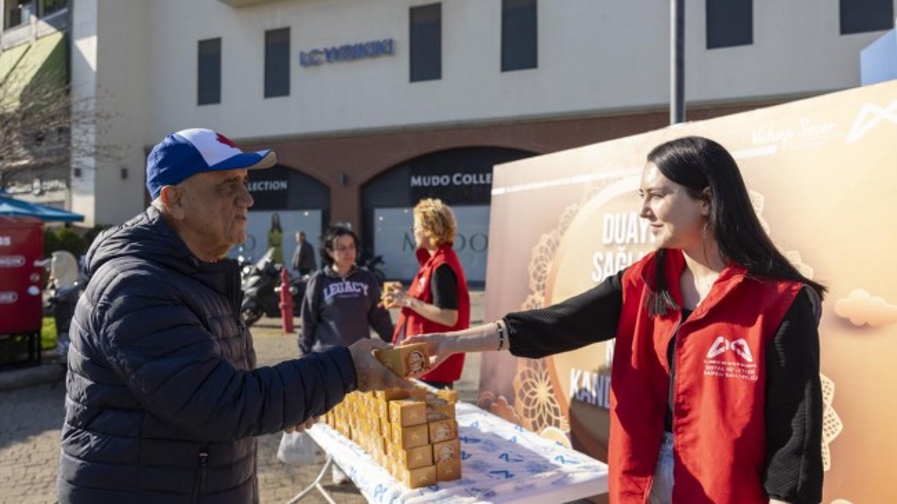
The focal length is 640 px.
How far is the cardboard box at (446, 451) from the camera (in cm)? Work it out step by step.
Edge pixels: (432, 454), (460, 449)
Physical size ≈ 11.4 cm
Apparent size = √((460 - 432)² + (454 - 449)²) = 28 px
Depth = focal length × physical size / apparent size = 640 × 11.4 / 28 = 260.6 cm
